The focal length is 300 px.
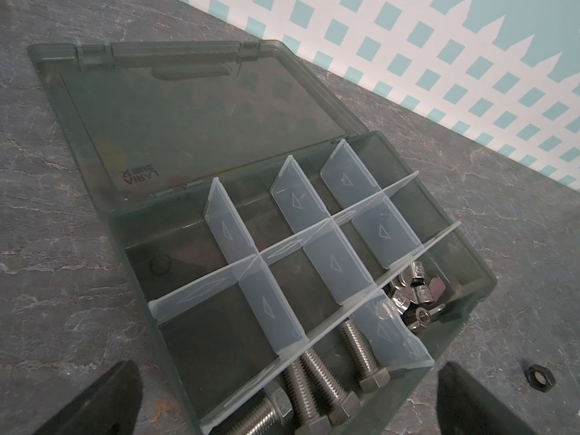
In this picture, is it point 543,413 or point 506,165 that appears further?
point 506,165

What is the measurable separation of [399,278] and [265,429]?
0.178 meters

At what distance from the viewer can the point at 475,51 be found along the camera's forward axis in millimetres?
479

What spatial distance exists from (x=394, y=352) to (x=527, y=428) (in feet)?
0.591

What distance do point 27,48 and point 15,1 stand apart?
0.232 ft

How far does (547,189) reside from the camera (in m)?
0.579

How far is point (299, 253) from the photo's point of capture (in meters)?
0.286

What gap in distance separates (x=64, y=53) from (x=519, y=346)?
558 millimetres

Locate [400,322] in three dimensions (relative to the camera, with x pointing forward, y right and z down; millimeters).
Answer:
(225, 81, 72)

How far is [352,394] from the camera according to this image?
21.8cm

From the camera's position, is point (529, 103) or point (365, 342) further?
point (529, 103)

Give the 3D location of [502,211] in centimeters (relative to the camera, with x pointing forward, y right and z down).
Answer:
(47.1, 32.9, -0.9)

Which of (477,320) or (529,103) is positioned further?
(529,103)

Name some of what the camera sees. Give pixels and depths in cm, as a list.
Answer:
- organiser box [468,294]: 30.6 cm

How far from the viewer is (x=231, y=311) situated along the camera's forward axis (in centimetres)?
23.5

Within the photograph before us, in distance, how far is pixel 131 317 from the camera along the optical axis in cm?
20.9

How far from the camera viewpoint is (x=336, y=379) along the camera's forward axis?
0.795 ft

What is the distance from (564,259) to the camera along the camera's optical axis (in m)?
0.474
